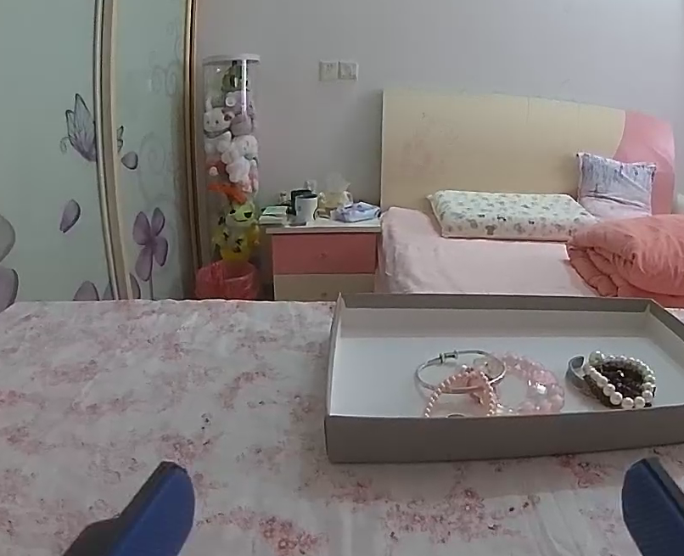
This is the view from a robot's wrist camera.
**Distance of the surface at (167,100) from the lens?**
6.7 ft.

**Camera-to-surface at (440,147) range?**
7.5 ft.

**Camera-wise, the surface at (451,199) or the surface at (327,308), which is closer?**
The surface at (327,308).

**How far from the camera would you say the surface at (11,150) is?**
3.4 ft.

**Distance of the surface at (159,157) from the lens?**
6.5 ft.

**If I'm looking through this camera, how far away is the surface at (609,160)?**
7.2 ft.

